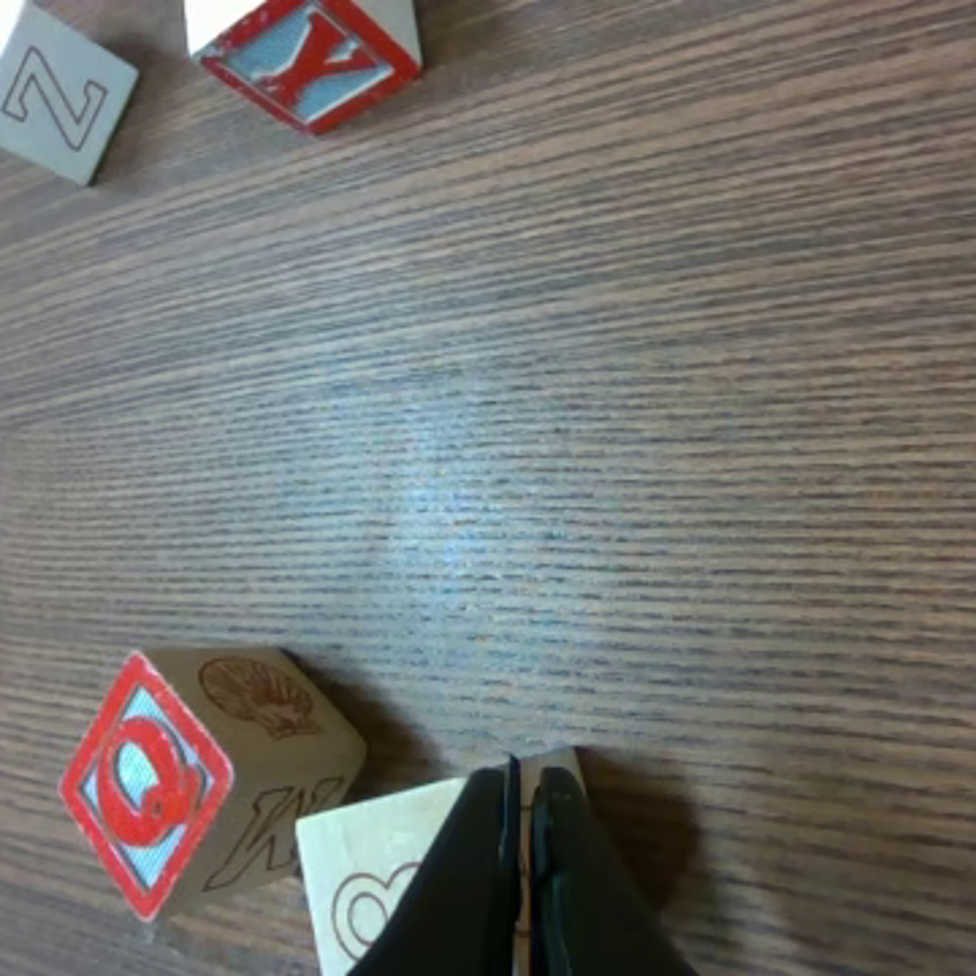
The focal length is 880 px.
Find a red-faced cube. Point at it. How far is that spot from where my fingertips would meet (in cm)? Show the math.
Where the fingertips would meet: at (521, 808), depth ≈ 9.5 cm
Red-faced cube: at (318, 55), depth ≈ 15.5 cm
Forward = object depth - fingertip depth = 15.5 - 9.5 = 6.0 cm
Right of the fingertips ≈ -3.6 cm
Down from the fingertips ≈ -11.1 cm
Total distance = sqrt(forward^2 + right^2 + down^2) = sqrt(6.0^2 + (-3.6)^2 + (-11.1)^2) = 13.1 cm
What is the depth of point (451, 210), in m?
0.156
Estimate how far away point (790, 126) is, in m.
0.128
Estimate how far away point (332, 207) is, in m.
0.170
